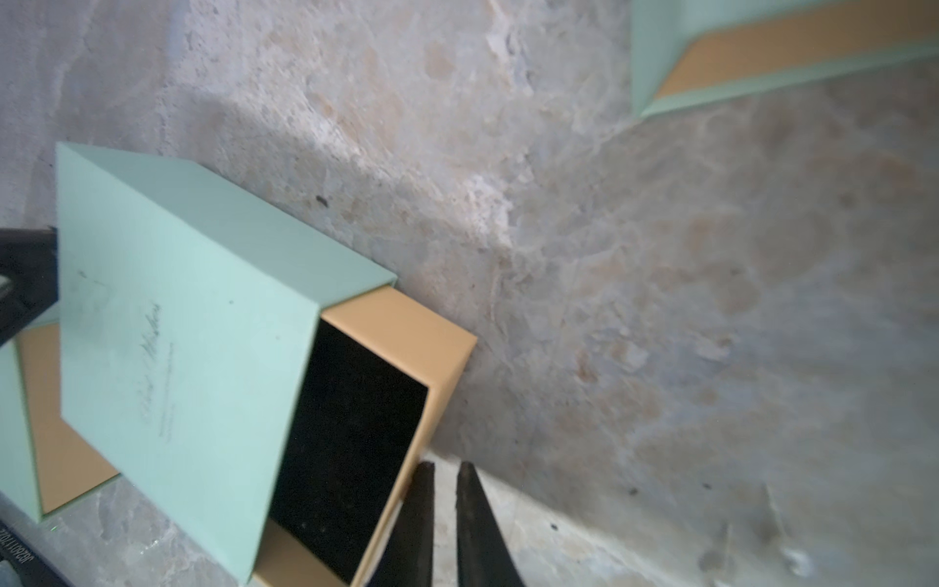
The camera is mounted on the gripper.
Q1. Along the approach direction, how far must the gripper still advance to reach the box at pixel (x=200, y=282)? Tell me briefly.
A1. Roughly 0.5 inches.

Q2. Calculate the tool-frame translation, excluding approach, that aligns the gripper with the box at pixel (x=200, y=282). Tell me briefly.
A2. Go 2.5 inches left and 2.1 inches up.

